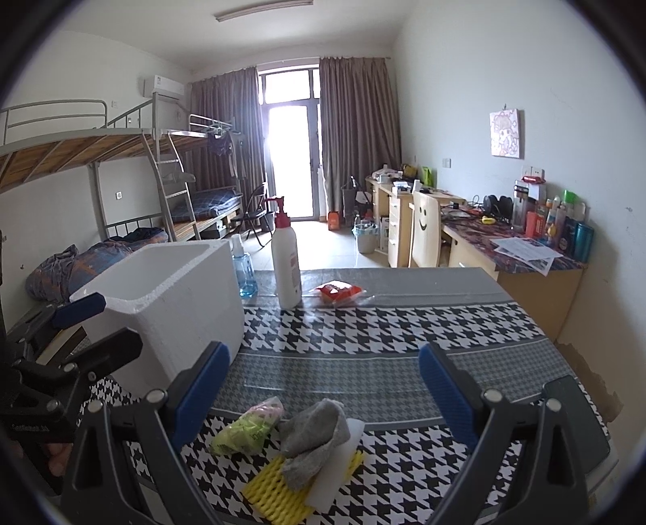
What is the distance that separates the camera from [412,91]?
2.310 meters

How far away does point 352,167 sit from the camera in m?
3.465

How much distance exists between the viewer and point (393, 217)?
6.578 ft

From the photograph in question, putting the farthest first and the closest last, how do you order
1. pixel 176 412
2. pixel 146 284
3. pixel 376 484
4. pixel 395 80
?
pixel 395 80
pixel 146 284
pixel 376 484
pixel 176 412

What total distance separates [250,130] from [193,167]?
3.855 ft

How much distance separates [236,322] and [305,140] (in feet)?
12.553

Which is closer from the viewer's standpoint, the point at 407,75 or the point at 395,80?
the point at 407,75

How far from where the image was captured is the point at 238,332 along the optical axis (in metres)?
0.339

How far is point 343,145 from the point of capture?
3336 mm

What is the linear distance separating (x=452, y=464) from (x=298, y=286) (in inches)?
14.57

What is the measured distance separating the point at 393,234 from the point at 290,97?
293.5 cm

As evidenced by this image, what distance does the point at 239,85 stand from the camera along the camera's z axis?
2891 millimetres

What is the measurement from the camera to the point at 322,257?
263.0 cm

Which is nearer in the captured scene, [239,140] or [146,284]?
[146,284]

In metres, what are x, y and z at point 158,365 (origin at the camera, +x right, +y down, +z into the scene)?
(-0.154, 0.084, 0.181)

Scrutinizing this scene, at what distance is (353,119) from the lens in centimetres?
315.7

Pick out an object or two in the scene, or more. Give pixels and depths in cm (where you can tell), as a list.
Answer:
- small blue bottle (245, 266): 47.4 cm
- red snack packet (338, 292): 44.6 cm
- grey cloth (316, 438): 17.5 cm
- green-pink plastic bag (246, 430): 19.1 cm
- white foam sheet (343, 465): 17.4 cm
- yellow foam net (278, 484)

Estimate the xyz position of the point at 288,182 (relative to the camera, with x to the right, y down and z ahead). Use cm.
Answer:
(-56.5, -148.8, 375.9)
